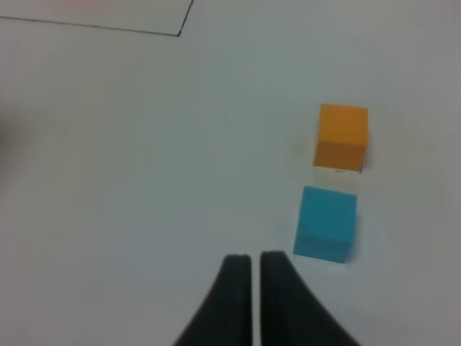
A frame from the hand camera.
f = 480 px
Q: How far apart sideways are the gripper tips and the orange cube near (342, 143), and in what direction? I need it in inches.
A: right by 3.4 inches
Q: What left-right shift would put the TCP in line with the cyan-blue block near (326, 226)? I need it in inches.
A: right by 2.6 inches
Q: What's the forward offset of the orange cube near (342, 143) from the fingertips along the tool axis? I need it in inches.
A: 10.6 inches
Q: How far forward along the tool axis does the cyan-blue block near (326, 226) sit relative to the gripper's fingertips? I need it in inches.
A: 8.1 inches
